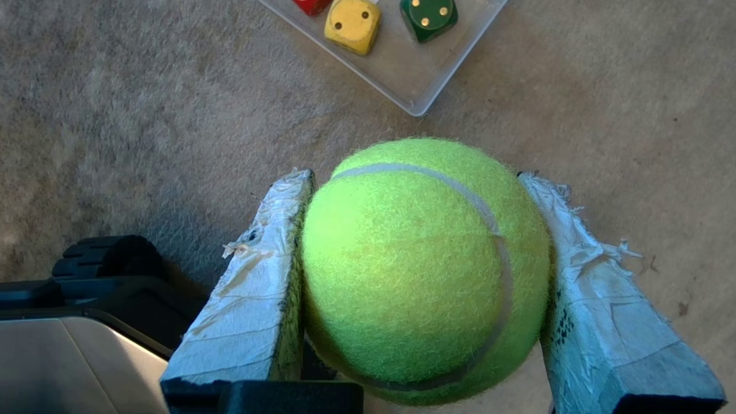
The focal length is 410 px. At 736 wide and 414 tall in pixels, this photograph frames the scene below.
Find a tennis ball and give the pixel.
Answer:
(418, 268)

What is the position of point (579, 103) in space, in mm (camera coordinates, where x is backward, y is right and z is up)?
(-491, 257, 126)

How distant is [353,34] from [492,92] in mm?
180

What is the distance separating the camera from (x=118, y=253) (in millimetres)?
465

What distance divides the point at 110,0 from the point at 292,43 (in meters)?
0.22

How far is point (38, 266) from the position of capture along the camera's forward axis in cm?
56.5

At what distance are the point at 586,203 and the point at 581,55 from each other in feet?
0.60

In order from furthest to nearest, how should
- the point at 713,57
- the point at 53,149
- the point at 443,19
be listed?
the point at 53,149 > the point at 713,57 > the point at 443,19

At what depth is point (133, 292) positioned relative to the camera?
1.112ft

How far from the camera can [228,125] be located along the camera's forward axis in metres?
0.51

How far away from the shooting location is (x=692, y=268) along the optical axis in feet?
1.76

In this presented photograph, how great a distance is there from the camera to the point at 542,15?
0.47 metres

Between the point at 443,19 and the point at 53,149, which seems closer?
the point at 443,19

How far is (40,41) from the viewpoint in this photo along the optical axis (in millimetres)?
503

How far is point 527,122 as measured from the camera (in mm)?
498

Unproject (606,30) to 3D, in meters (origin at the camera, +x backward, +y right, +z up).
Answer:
(-0.474, 0.281, 0.208)

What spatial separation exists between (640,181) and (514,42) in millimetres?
239
